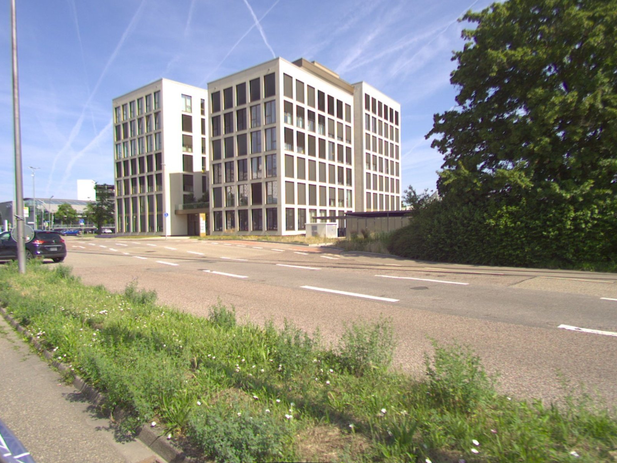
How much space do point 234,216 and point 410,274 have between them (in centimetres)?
4484

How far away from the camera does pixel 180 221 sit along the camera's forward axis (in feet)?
222

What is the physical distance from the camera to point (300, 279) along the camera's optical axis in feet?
38.5

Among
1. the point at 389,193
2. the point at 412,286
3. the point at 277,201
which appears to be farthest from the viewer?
the point at 389,193

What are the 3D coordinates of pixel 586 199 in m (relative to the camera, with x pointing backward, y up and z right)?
(-14.60, 1.15, 10.28)

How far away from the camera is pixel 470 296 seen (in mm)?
8422

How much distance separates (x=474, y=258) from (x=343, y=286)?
959 centimetres

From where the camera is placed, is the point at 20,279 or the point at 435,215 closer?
the point at 20,279

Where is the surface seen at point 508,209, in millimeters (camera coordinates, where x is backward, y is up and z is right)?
(-16199, 874, 8266)

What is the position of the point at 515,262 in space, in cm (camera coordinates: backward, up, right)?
(-1616, -122, 850)

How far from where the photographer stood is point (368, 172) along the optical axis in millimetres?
71283

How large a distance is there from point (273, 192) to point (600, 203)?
40.8 m

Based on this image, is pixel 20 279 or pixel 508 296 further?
pixel 20 279

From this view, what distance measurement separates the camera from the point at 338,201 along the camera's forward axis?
63.2 m

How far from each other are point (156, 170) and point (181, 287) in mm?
63054

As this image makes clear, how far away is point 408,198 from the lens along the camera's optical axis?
21.8m

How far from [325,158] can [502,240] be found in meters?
45.0

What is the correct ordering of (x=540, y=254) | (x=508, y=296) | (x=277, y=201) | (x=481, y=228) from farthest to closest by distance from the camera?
1. (x=277, y=201)
2. (x=481, y=228)
3. (x=540, y=254)
4. (x=508, y=296)

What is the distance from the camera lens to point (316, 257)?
2103cm

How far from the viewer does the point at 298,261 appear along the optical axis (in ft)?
61.6

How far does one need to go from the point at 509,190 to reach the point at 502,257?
108 inches

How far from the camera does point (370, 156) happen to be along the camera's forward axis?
72.0m

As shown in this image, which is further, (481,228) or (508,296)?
(481,228)
